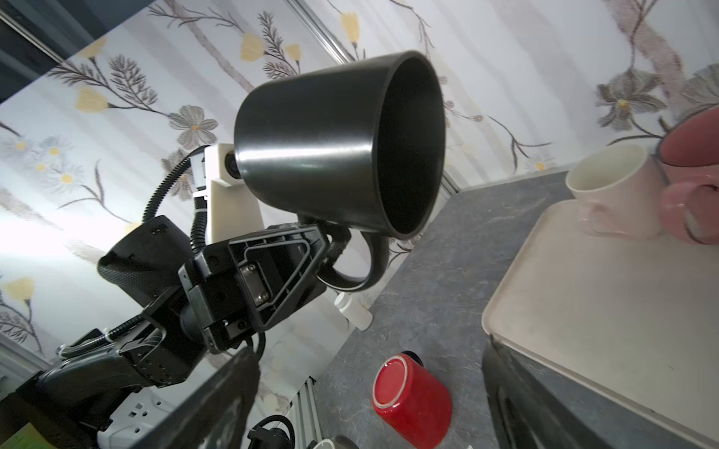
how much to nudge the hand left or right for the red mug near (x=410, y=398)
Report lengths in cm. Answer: 5.7 cm right
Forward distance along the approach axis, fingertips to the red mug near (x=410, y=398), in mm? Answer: 137 mm
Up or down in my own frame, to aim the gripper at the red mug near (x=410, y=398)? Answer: down
